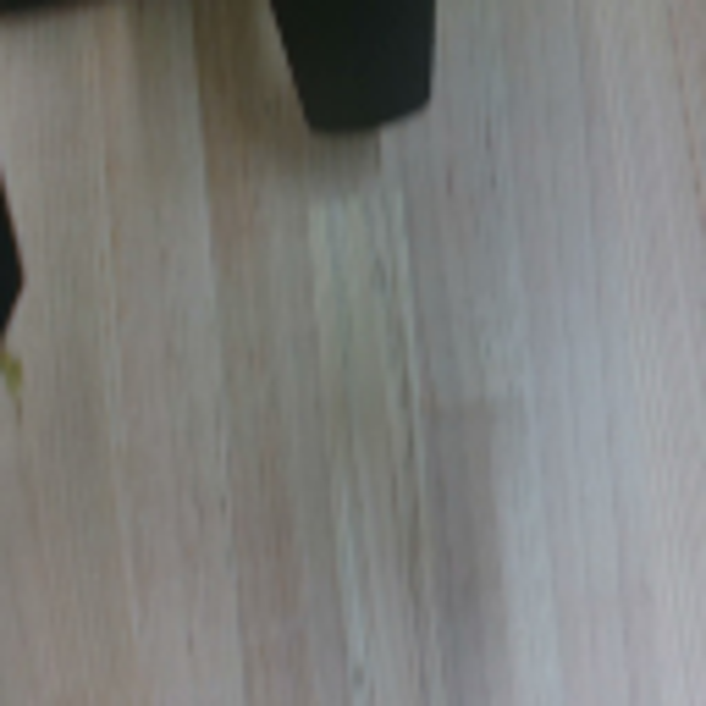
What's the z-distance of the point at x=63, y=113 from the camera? 22.2 cm
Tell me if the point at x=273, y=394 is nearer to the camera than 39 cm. yes
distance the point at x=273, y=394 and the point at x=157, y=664 7.1 cm
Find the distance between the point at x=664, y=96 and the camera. 20.7 cm
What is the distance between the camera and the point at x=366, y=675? 20.6 cm
